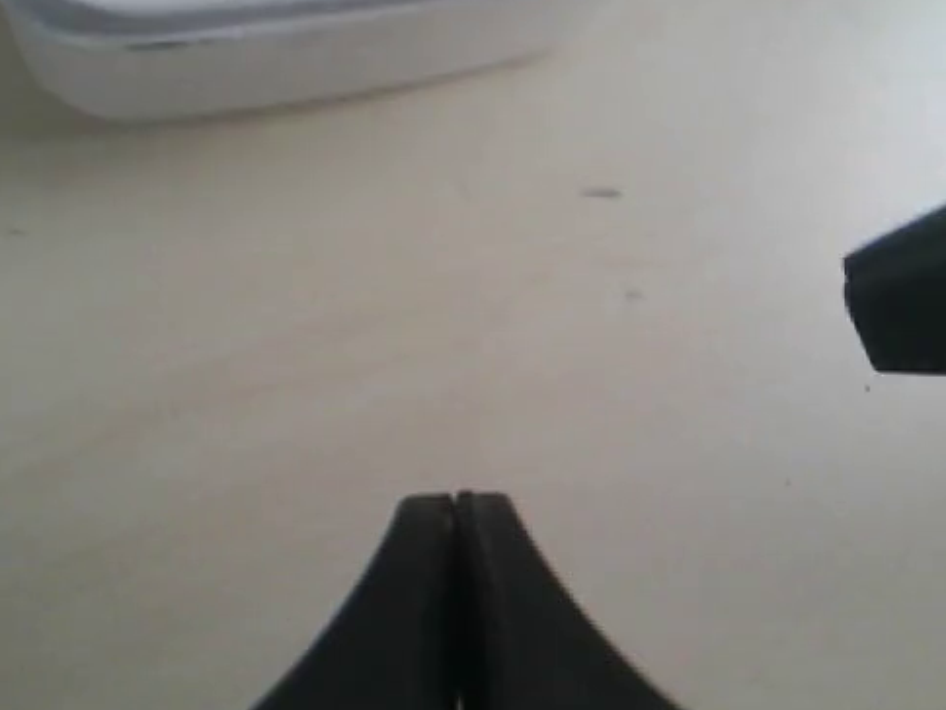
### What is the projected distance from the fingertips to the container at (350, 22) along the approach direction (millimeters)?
128 mm

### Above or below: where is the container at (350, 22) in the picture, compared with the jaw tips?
above

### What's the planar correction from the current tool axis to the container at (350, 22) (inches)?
left by 0.9 in / up by 2.2 in

